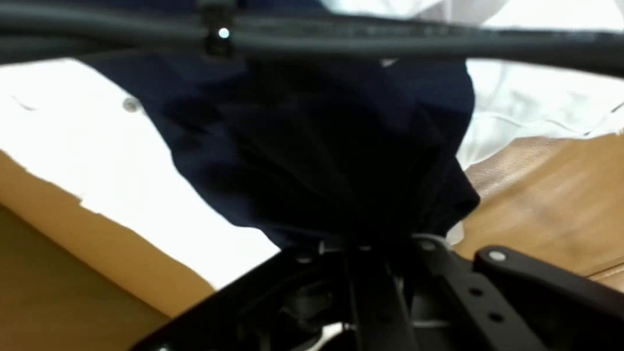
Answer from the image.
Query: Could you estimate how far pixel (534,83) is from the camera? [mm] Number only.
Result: 221
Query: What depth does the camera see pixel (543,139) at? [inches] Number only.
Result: 12.3
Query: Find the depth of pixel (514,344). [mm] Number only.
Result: 79
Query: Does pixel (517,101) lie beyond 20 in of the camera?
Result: no
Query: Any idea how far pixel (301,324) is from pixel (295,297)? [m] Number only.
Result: 0.011
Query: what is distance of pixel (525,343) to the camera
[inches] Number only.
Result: 3.1
